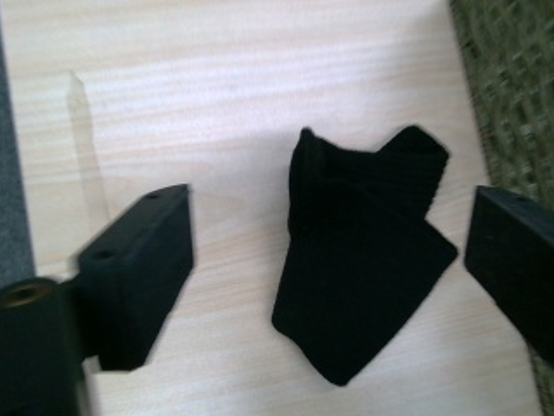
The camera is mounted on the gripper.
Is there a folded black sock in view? Yes
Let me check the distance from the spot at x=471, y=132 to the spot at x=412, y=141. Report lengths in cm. It's about 3.6 cm.
